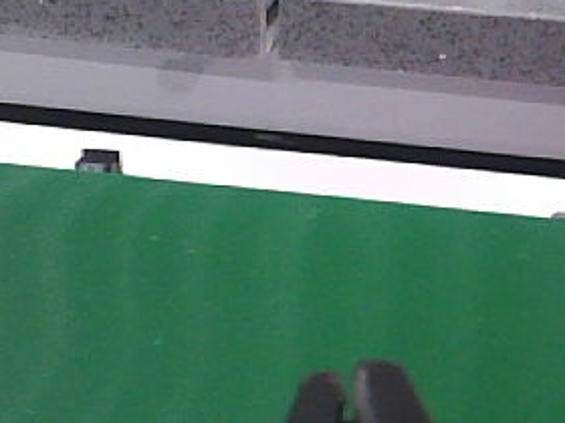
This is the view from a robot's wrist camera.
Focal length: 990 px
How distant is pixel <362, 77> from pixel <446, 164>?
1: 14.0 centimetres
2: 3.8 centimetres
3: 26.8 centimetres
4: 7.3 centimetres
4
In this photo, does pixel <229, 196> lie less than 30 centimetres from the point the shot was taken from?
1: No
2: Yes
1
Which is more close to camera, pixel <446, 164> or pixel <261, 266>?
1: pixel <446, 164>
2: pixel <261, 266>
2
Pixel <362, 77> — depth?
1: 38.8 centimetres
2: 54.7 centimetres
2
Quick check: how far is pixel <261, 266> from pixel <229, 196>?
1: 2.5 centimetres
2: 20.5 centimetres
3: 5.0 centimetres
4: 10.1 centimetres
3
